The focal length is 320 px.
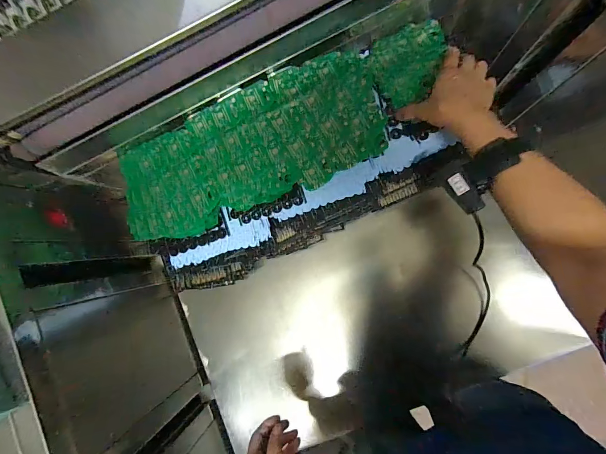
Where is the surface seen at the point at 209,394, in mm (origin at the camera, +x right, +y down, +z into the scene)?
(-190, 340, 644)

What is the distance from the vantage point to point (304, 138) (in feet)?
1.515

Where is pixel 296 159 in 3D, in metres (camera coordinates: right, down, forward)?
(-0.009, -0.099, 0.460)

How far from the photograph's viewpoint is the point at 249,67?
1.583 ft

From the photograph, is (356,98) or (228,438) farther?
(228,438)

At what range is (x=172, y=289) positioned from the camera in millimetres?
666

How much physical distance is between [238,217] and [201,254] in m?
0.095

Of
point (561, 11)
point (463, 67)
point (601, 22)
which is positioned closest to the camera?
point (601, 22)

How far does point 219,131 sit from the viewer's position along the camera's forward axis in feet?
1.593

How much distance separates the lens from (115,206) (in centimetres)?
60.7

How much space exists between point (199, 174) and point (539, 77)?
49.7cm

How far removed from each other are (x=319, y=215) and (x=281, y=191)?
4.03 inches

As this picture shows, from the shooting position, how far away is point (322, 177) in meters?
0.452

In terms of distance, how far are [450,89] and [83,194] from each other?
60.1 centimetres

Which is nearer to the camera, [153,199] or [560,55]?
[560,55]

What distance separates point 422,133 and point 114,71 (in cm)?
42.4

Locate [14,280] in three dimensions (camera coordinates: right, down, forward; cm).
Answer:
(-36.7, 6.7, 40.5)

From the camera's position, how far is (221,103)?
0.487m

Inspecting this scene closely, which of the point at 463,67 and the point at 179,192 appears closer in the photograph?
the point at 463,67

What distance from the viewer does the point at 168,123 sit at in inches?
19.99

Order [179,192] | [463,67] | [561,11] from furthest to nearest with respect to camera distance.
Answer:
[179,192] > [463,67] > [561,11]

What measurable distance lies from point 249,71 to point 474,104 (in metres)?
0.322

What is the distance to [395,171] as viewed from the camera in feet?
1.732
